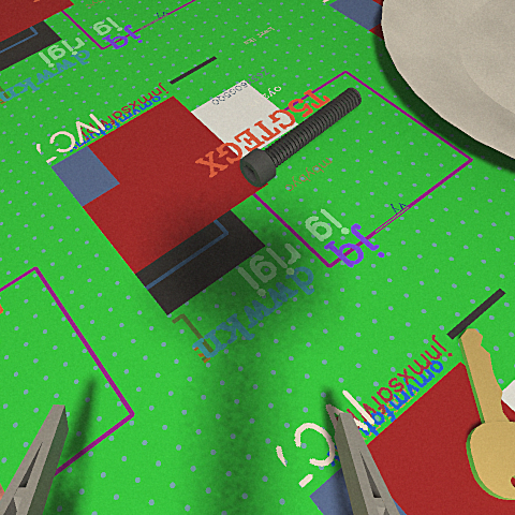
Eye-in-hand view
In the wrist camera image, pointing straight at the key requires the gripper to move down.
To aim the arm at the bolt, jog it 40mm right and 48mm up.
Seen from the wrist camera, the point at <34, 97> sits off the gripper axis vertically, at 55mm up.
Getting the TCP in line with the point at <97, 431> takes 38mm left and 29mm down.
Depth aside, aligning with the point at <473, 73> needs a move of 130mm right and 70mm up.
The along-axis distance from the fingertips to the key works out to 12mm.
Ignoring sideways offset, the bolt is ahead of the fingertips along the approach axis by 119mm.
